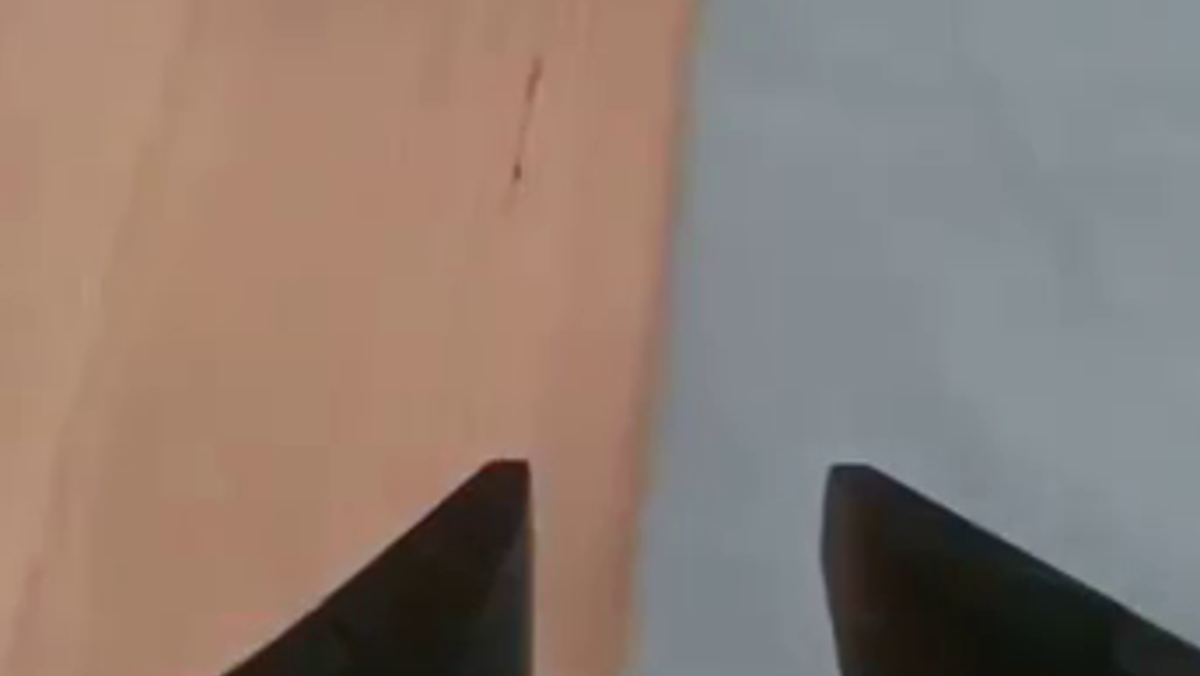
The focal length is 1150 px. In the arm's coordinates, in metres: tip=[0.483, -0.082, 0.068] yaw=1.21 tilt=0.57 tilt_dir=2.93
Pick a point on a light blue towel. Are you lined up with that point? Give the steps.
Light blue towel: pixel (1079, 173)
Spot straight below the gripper: (655, 561)
Offset right in the image ≈ 0.068 m
Offset up in the image ≈ 0.061 m
Image right, in the arm's axes = (cos(yaw), sin(yaw)) = (cos(1.21), sin(1.21)) = (0.353, 0.936)
Image up, in the arm's axes = (-sin(yaw), cos(yaw)) = (-0.936, 0.353)
Move = offset right * image right + offset up * image up = 0.068 * (0.353, 0.936) + 0.061 * (-0.936, 0.353) = (-0.033, 0.085) m
Target = tip + move = (0.483, -0.082) + (-0.033, 0.085) = (0.450, 0.003) m
Distance to move = sqrt((-0.033)^2 + 0.085^2) = 0.091 m
Lined up (within 0.02 m)? 0.091 >= 0.02, so no
